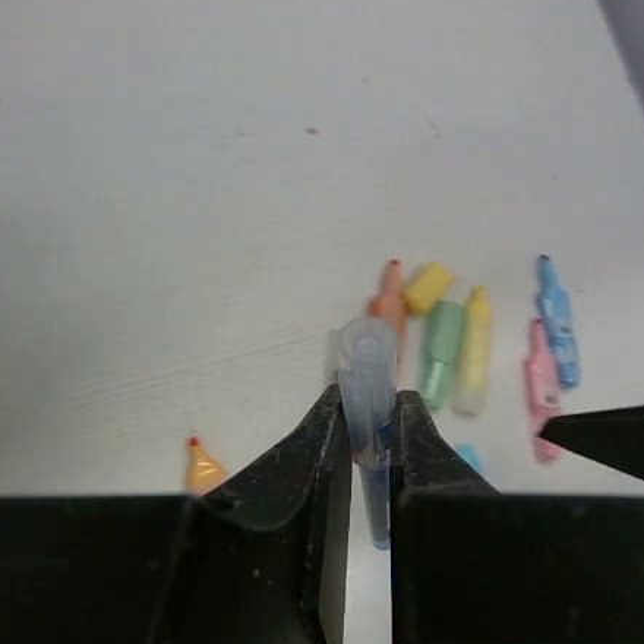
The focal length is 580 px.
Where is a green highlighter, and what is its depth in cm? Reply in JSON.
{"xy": [445, 318], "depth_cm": 43.6}
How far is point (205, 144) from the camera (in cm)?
39.9
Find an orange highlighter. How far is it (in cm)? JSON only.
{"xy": [390, 299], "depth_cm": 42.0}
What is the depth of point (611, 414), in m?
0.24
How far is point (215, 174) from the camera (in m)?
0.40
